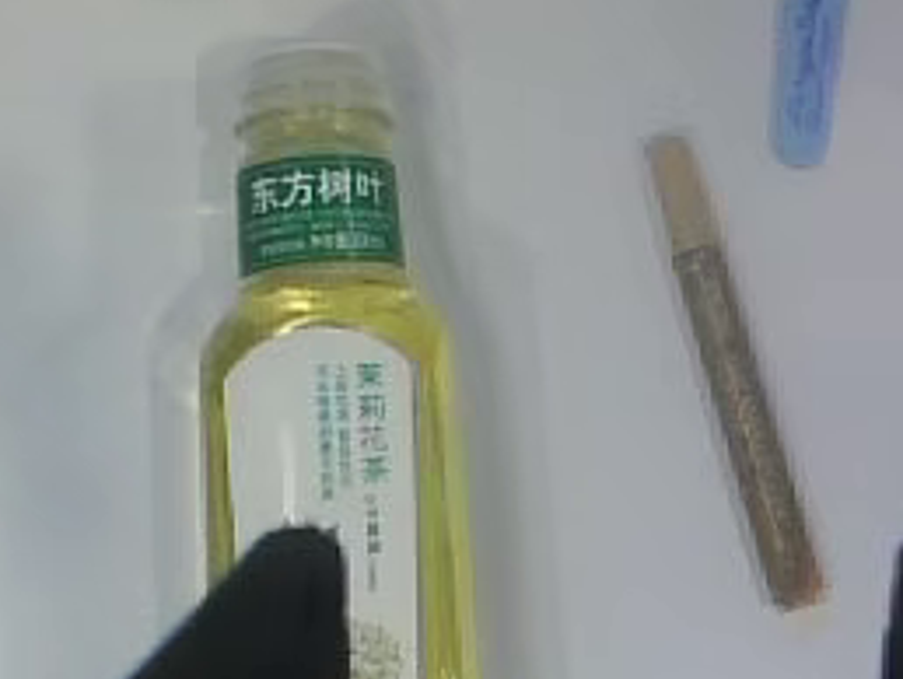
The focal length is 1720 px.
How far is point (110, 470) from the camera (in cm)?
45.0
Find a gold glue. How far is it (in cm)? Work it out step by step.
Position in the image: (729, 372)
Opposite edges: (661, 137), (801, 607)
Span in pixels = √((801 - 661)² + (607 - 137)²) = 490 px
Actual span ≈ 13.0 cm
Distance = focal length × actual span / span in pixels = 1720 × 13.0 / 490 = 45.6 cm
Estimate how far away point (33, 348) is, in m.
0.456
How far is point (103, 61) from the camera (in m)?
0.475
